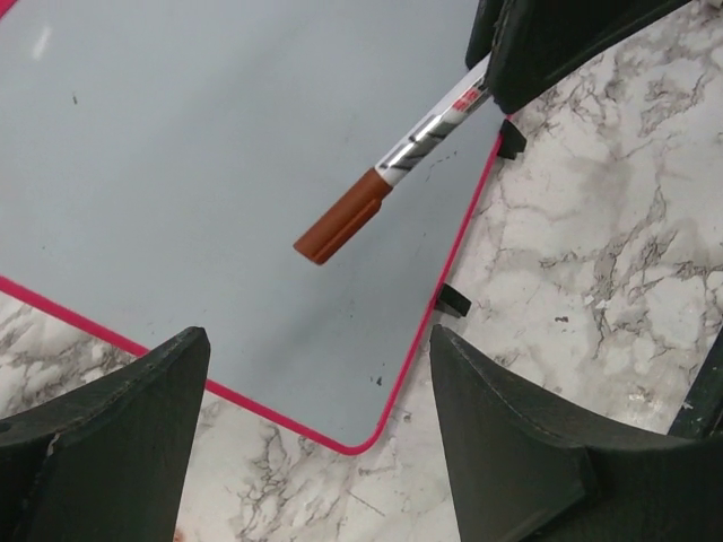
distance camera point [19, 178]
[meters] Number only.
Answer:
0.201
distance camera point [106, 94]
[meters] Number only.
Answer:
0.221
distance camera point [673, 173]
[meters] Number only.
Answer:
0.410
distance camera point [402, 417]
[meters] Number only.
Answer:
0.359
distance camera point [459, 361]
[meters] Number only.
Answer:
0.113
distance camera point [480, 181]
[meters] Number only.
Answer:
0.397
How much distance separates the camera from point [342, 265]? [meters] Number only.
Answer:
0.310
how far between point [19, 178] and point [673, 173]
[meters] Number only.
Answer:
0.455
